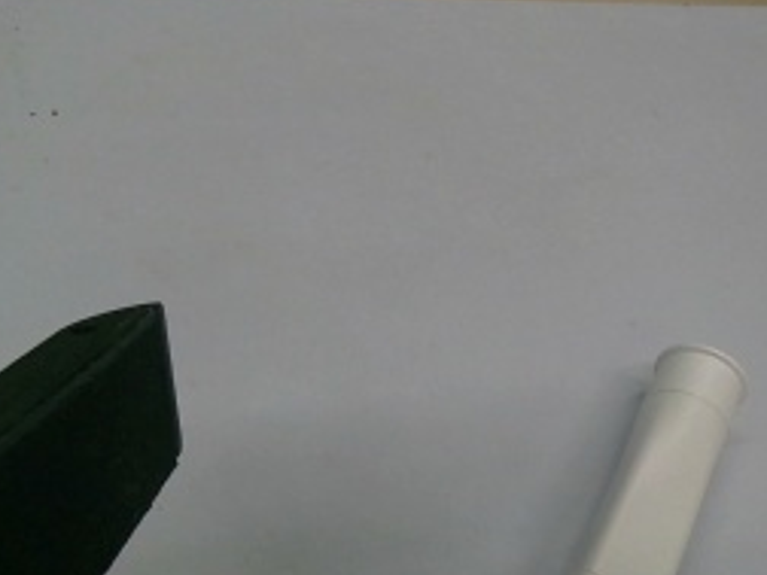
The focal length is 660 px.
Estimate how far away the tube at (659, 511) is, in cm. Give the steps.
Real span ≈ 2.1 cm
Edge pixels: (611, 493), (693, 524)
Span in the image = √((693 - 611)² + (524 - 493)²) = 88 px
Distance from the camera = focal length · real span / span in the image = 660 · 2.1 / 88 = 15.8 cm
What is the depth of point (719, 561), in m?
0.176
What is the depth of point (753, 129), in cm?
31.6
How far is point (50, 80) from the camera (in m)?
0.250
